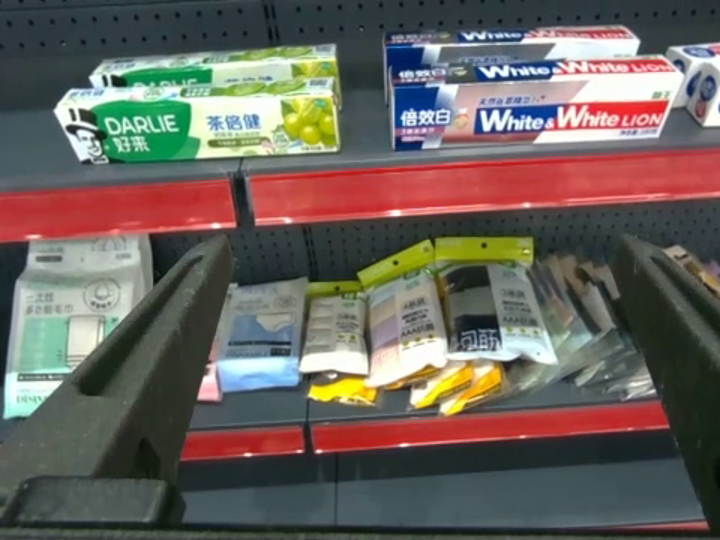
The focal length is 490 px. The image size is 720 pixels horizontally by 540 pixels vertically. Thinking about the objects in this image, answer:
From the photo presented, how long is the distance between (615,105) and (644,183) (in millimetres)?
69

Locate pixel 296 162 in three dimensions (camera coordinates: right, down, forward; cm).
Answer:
(-5.1, -8.6, 39.7)

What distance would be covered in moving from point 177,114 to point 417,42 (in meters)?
0.214

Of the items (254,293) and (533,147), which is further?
(254,293)

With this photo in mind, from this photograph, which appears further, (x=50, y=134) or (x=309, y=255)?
(x=309, y=255)

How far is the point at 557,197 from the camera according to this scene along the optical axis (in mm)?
394

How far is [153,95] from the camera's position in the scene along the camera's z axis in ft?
1.271

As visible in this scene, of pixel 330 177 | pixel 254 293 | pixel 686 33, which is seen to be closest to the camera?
pixel 330 177

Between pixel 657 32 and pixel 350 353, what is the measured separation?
576mm

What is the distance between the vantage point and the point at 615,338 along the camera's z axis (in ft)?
2.283

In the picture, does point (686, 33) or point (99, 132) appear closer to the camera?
point (99, 132)

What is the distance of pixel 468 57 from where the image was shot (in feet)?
1.407

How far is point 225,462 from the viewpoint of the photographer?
3.341 feet

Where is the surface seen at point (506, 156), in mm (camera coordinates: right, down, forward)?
(117, -90, 389)

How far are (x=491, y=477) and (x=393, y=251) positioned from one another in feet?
1.700

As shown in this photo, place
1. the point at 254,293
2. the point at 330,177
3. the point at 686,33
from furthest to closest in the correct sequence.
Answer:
the point at 254,293 > the point at 686,33 > the point at 330,177

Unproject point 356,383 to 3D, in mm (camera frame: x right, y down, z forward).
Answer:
(-5, 164, 712)

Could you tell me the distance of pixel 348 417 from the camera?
683mm

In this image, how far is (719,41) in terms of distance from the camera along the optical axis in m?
0.577

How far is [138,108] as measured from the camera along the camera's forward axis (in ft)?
1.262

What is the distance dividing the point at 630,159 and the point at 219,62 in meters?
0.358

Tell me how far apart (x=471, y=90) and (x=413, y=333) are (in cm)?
39.4

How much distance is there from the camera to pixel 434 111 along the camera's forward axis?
0.378m
